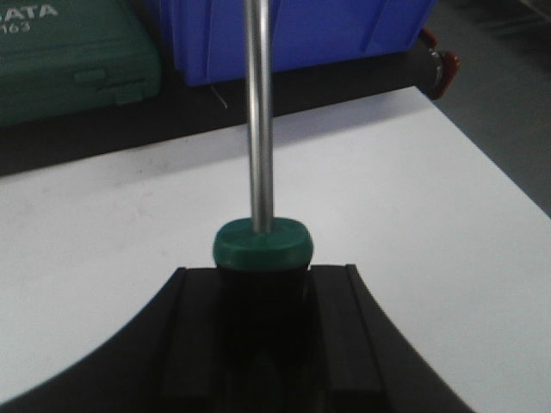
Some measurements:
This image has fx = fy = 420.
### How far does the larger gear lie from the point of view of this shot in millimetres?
I can't find the larger gear in this picture.

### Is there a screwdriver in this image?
Yes

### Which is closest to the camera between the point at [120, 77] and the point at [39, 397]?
The point at [39, 397]

